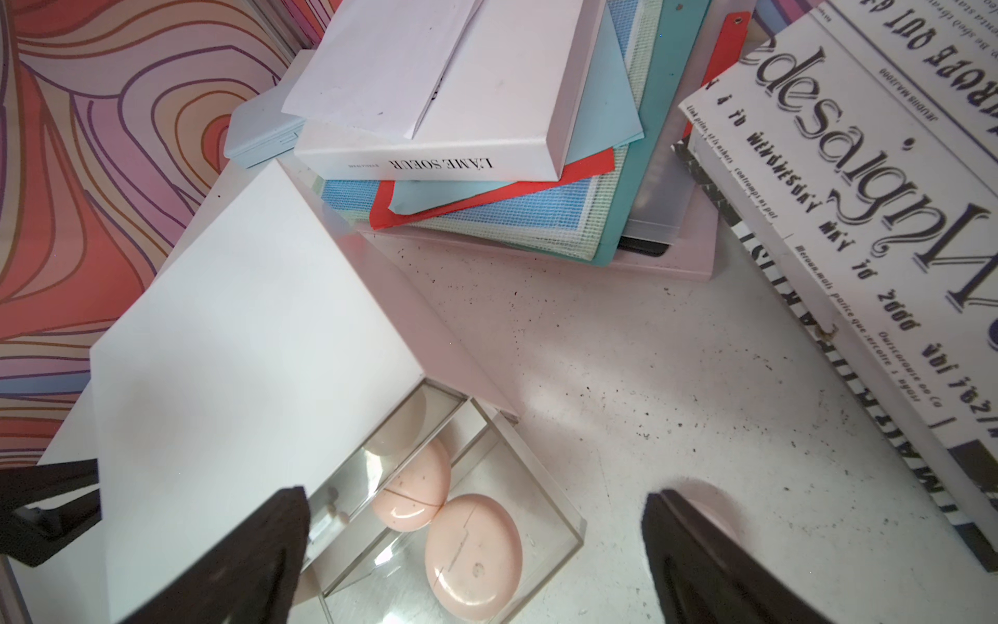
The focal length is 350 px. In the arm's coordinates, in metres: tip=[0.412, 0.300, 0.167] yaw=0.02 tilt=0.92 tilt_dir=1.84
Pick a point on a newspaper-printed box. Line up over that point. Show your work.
Newspaper-printed box: at (864, 216)
Going straight down, the gripper lands at: (557, 491)
Offset right in the image ≈ 0.163 m
Offset up in the image ≈ 0.115 m
Image right, in the arm's axes = (cos(yaw), sin(yaw)) = (cos(0.02), sin(0.02)) = (1.000, 0.020)
Image up, in the arm's axes = (-sin(yaw), cos(yaw)) = (-0.020, 1.000)
Move = offset right * image right + offset up * image up = 0.163 * (1.000, 0.020) + 0.115 * (-0.020, 1.000) = (0.161, 0.118) m
New position = tip + move = (0.412, 0.300) + (0.161, 0.118) = (0.573, 0.418) m
Length of the move = sqrt(0.161^2 + 0.118^2) = 0.200 m
Lined up before moving (within 0.02 m)? 0.200 >= 0.02, so no
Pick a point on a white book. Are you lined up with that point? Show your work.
White book: at (437, 162)
Going straight down, the gripper lands at: (557, 491)
Offset right in the image ≈ -0.070 m
Offset up in the image ≈ 0.226 m
Image right, in the arm's axes = (cos(yaw), sin(yaw)) = (cos(0.02), sin(0.02)) = (1.000, 0.020)
Image up, in the arm's axes = (-sin(yaw), cos(yaw)) = (-0.020, 1.000)
Move = offset right * image right + offset up * image up = -0.070 * (1.000, 0.020) + 0.226 * (-0.020, 1.000) = (-0.075, 0.225) m
New position = tip + move = (0.412, 0.300) + (-0.075, 0.225) = (0.337, 0.525) m
Length of the move = sqrt((-0.075)^2 + 0.225^2) = 0.237 m
Lined up (within 0.02 m)? 0.237 >= 0.02, so no
